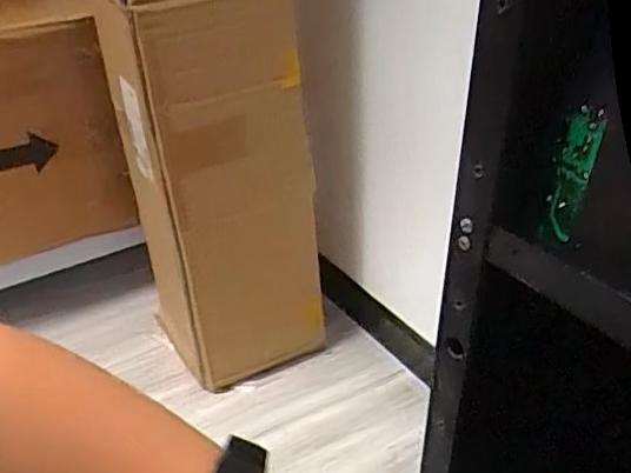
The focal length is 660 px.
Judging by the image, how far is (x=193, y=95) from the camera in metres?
0.76

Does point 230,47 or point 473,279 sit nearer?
point 473,279

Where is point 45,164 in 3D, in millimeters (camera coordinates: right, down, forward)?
(-387, -104, 950)

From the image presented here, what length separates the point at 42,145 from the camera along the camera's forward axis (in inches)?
37.19

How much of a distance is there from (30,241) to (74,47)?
311mm

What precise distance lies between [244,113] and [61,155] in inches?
13.07

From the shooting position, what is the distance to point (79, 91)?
0.94 m

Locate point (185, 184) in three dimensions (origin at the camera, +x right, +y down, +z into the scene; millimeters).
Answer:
(-166, -67, 847)

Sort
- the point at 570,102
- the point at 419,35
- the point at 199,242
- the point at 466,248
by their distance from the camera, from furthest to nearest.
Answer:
the point at 419,35, the point at 199,242, the point at 466,248, the point at 570,102

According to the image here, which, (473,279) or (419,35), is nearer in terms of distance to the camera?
(473,279)

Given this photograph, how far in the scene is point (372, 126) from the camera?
1.07 meters

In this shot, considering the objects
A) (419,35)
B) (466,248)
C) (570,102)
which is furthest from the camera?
(419,35)

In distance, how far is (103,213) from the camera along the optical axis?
1.04m

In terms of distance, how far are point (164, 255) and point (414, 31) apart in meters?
0.54

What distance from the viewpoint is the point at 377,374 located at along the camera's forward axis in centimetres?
100.0

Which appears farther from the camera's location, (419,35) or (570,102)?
(419,35)

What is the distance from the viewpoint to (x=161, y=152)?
81.3 centimetres

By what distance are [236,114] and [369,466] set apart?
474 mm

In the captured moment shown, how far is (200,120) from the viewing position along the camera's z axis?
78.5 cm

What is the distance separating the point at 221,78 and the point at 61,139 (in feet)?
1.07

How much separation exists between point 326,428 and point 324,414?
0.087 feet

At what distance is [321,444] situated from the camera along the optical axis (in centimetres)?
89.1

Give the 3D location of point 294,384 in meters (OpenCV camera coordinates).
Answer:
(-0.031, 0.219, 0.983)
